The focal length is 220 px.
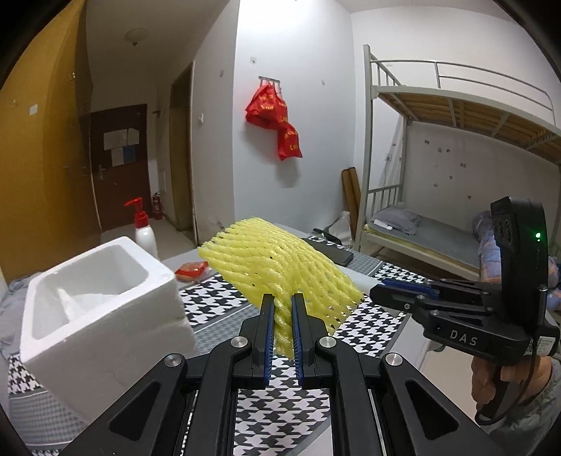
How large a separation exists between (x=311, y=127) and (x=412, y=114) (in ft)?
3.213

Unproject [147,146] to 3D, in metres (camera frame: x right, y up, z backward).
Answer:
(-2.276, 1.663, -2.866)

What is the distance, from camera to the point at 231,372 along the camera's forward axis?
0.212ft

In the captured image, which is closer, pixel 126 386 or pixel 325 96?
pixel 126 386

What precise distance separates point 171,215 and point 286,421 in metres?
3.257

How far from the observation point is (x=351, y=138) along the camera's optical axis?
2192 mm

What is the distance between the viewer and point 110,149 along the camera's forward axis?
2.419m

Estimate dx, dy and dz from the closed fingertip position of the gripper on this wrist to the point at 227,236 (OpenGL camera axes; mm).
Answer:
(-41, 40, -31)

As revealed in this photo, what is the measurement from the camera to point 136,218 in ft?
1.066

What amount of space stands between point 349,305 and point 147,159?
12.958ft

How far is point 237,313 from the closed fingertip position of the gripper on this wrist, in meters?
0.257

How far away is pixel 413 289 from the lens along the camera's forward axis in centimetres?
16.5

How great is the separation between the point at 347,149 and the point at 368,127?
1.038m

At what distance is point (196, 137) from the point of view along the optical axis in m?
1.701

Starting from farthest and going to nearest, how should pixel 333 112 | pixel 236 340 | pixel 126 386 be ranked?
pixel 333 112, pixel 126 386, pixel 236 340

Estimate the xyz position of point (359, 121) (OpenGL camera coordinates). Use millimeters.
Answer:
(911, 1439, -2123)

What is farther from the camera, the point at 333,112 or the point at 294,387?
the point at 333,112

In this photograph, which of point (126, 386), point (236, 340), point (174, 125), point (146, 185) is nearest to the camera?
point (236, 340)

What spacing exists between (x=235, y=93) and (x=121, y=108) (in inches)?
111.47

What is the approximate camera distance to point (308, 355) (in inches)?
2.83

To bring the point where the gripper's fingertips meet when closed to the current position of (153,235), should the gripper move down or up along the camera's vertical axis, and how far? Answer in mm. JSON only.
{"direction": "up", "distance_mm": 51}

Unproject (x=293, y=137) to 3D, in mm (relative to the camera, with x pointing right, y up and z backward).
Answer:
(85, 812, -1507)

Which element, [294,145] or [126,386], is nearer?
[126,386]

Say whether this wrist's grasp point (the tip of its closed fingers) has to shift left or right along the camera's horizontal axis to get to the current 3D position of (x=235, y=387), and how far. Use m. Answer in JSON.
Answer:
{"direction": "left", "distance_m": 0.017}

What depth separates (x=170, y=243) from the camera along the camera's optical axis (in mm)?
2423

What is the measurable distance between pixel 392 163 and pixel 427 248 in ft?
4.078

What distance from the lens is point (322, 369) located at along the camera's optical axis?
0.067m
